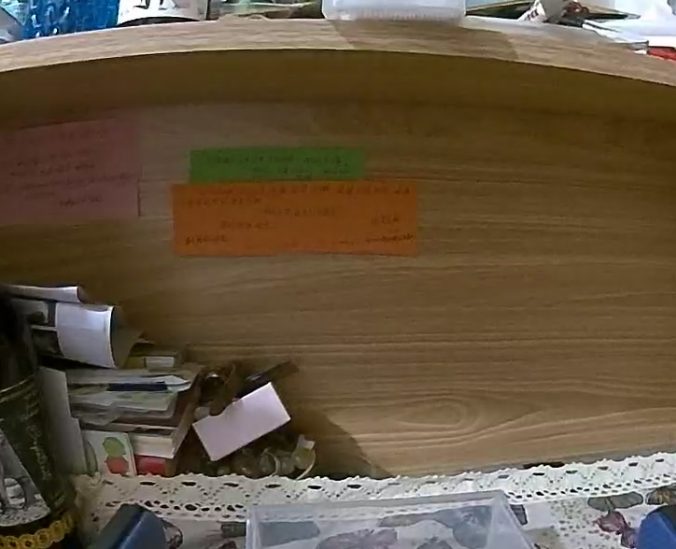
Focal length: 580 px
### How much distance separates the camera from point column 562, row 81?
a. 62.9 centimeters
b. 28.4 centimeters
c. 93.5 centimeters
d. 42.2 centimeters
b

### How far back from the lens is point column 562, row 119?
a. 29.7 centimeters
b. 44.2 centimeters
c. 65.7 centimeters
b

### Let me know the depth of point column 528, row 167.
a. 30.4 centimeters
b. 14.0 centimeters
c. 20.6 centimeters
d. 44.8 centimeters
d

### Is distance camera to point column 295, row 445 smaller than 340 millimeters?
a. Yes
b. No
b

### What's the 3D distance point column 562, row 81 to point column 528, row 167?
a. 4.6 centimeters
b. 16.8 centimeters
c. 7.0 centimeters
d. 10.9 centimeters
b

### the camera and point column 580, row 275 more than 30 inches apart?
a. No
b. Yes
a

